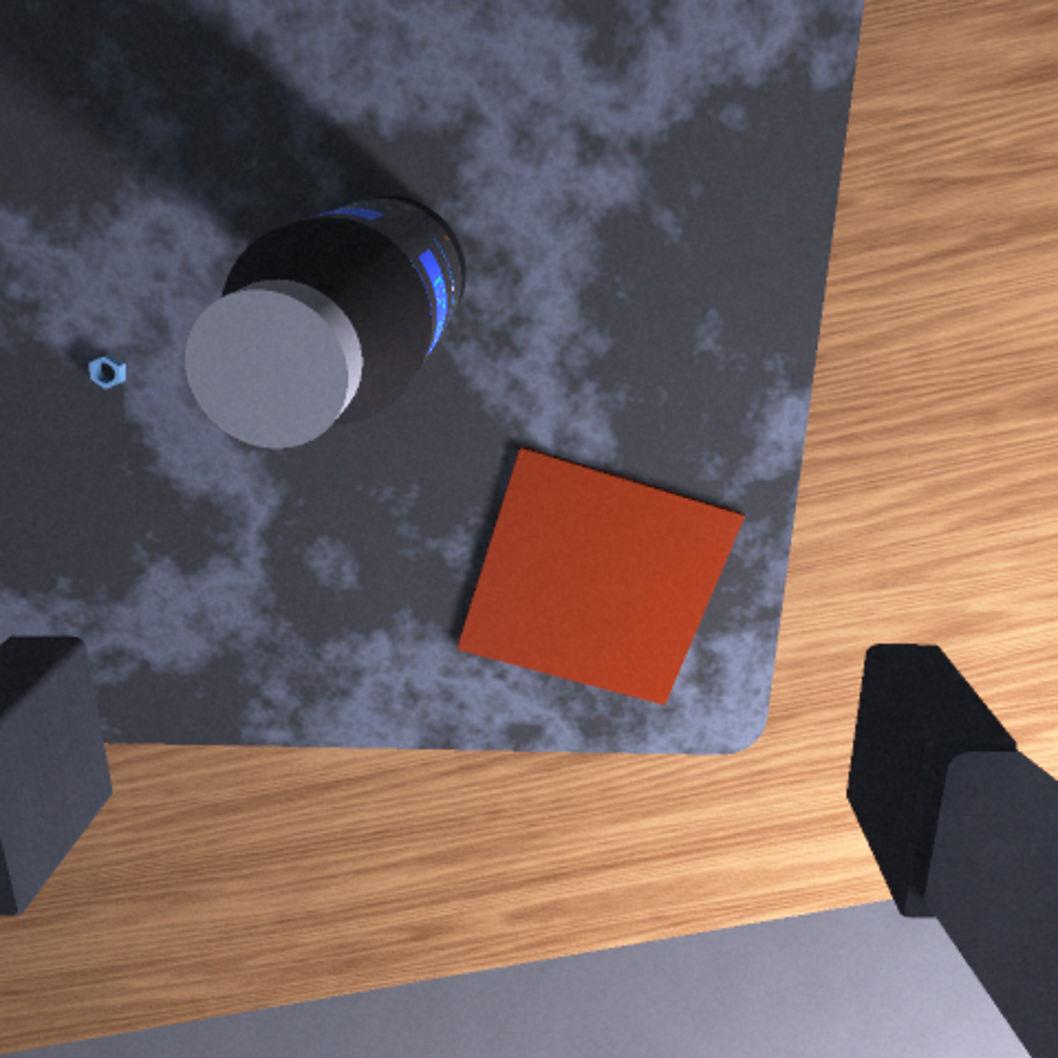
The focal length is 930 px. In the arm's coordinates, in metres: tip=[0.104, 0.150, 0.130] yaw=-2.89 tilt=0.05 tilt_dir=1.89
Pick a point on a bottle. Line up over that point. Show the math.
Bottle: pixel (325, 322)
Spot straight below the gripper: (535, 352)
Gap right in the picture ~ -0.034 m
Gap up in the picture ~ 0.035 m
Picture right, in the arm's axes = (cos(yaw), sin(yaw)) = (cos(-2.89), sin(-2.89)) = (-0.969, -0.249)
Picture up, in the arm's axes = (-sin(yaw), cos(yaw)) = (0.249, -0.969)
Move = gap right * picture right + gap up * picture up = -0.034 * (-0.969, -0.249) + 0.035 * (0.249, -0.969) = (0.042, -0.025) m
Target = tip + move = (0.104, 0.150) + (0.042, -0.025) = (0.146, 0.125) m
Length of the move = sqrt(0.042**2 + (-0.025)**2) = 0.049 m
Already lined up (within 0.02 m)? 0.049 >= 0.02, so no
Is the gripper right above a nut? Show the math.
Nut: pixel (102, 378)
Spot straight below the gripper: (535, 352)
Gap right in the picture ~ -0.145 m
Gap up in the picture ~ -0.011 m
Picture right, in the arm's axes = (cos(yaw), sin(yaw)) = (cos(-2.89), sin(-2.89)) = (-0.969, -0.249)
Picture up, in the arm's axes = (-sin(yaw), cos(yaw)) = (0.249, -0.969)
Move = gap right * picture right + gap up * picture up = -0.145 * (-0.969, -0.249) + (-0.011) * (0.249, -0.969) = (0.138, 0.047) m
Target = tip + move = (0.104, 0.150) + (0.138, 0.047) = (0.242, 0.197) m
Length of the move = sqrt(0.138**2 + 0.047**2) = 0.146 m
Lined up (within 0.02 m)? 0.146 >= 0.02, so no
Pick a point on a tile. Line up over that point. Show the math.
Tile: pixel (596, 576)
Spot straight below the gripper: (535, 352)
Gap right in the picture ~ 0.023 m
Gap up in the picture ~ -0.082 m
Picture right, in the arm's axes = (cos(yaw), sin(yaw)) = (cos(-2.89), sin(-2.89)) = (-0.969, -0.249)
Picture up, in the arm's axes = (-sin(yaw), cos(yaw)) = (0.249, -0.969)
Move = gap right * picture right + gap up * picture up = 0.023 * (-0.969, -0.249) + (-0.082) * (0.249, -0.969) = (-0.043, 0.074) m
Target = tip + move = (0.104, 0.150) + (-0.043, 0.074) = (0.061, 0.224) m
Length of the move = sqrt((-0.043)**2 + 0.074**2) = 0.086 m
Already lined up (within 0.02 m)? 0.086 >= 0.02, so no
